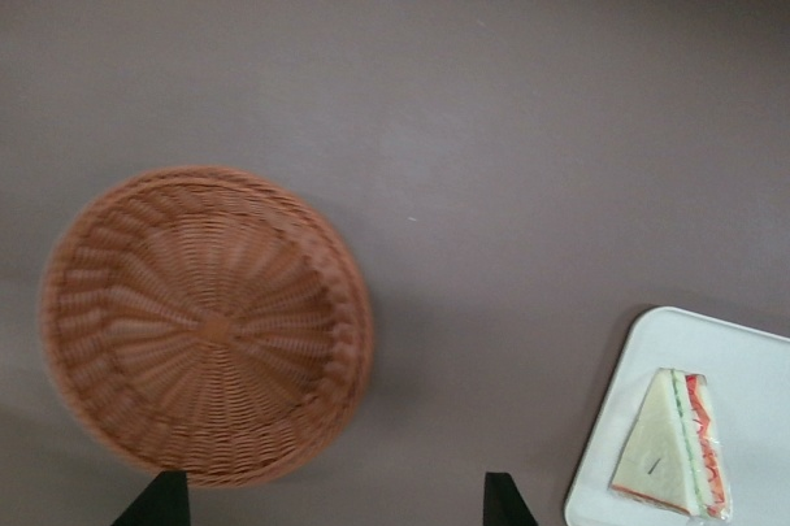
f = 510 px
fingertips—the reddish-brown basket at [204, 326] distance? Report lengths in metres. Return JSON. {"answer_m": 0.36}
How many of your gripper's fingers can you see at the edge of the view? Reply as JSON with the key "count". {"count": 2}
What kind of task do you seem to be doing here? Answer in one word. Pick-and-place
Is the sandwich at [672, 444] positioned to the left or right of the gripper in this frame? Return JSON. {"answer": "right"}
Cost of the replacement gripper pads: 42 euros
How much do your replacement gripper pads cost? 42 euros
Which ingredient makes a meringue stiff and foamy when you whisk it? Egg whites
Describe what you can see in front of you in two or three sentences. I'm looking down at a plain grey surface with an empty, round, reddish-brown woven basket on the left. On the right is a white tray, partly out of view, holding a triangular sandwich with white bread and red and green layers.
